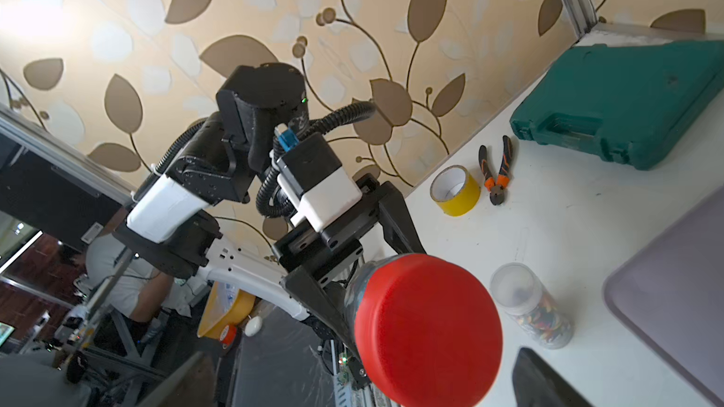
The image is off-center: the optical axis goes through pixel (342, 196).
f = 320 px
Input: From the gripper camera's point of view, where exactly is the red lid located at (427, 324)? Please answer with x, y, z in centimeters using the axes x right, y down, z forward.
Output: (3.1, 5.3, 13.5)
